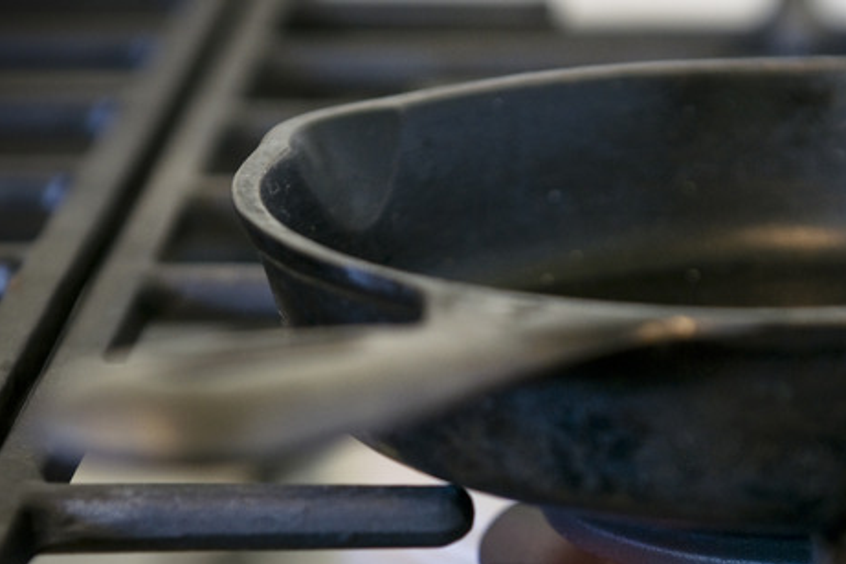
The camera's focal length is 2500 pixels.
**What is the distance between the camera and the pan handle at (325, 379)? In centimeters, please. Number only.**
31.7

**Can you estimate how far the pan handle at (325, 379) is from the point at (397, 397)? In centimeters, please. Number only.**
1.0

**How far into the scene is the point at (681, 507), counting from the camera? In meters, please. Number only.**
0.362

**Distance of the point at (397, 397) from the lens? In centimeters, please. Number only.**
32.1

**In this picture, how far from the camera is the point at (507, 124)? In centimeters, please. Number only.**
48.6

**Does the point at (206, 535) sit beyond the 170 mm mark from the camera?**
yes

